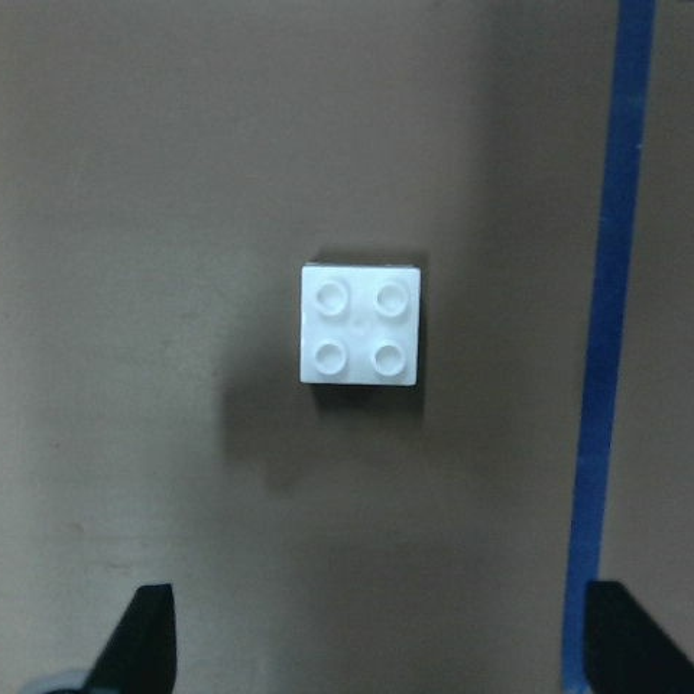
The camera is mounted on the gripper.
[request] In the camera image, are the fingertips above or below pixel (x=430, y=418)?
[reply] below
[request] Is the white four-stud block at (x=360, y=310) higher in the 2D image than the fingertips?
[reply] yes
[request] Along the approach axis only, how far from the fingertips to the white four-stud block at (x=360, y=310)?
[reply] approx. 2.3 centimeters
